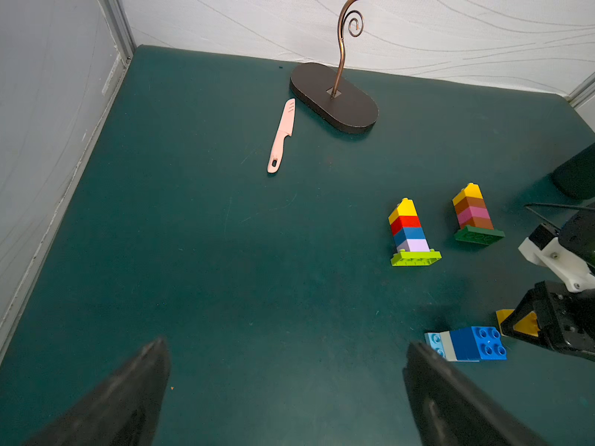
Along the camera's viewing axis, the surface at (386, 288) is 372 mm out.
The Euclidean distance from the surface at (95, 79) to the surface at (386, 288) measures 647 mm.
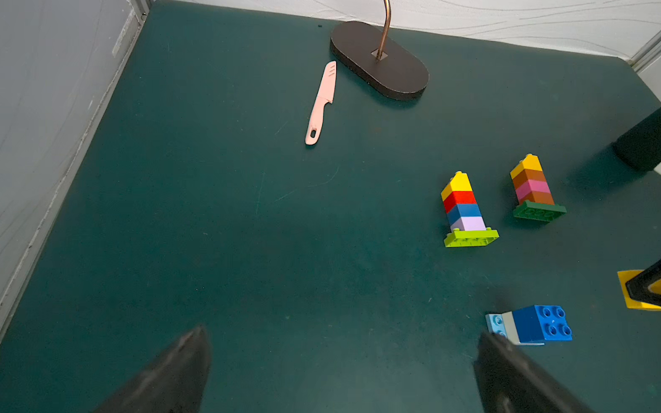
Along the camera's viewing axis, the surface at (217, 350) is 308 mm out.
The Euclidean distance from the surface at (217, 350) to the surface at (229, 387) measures 35 mm.
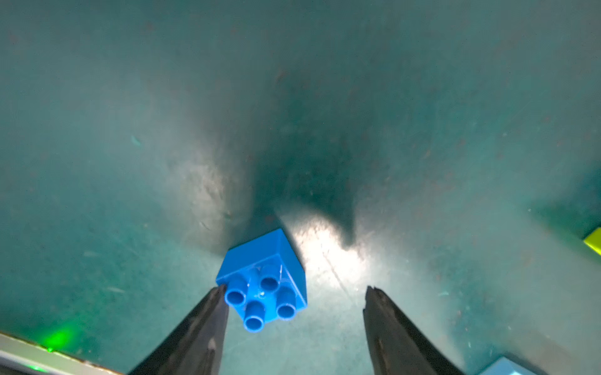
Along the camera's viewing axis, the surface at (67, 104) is 84 mm out.
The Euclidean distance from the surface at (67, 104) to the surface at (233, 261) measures 90 mm.
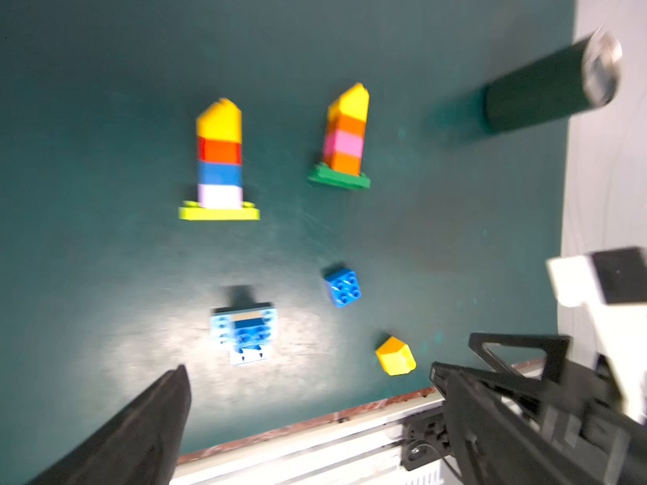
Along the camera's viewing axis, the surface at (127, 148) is 238 mm out.
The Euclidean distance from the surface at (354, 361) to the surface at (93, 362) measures 271 mm.
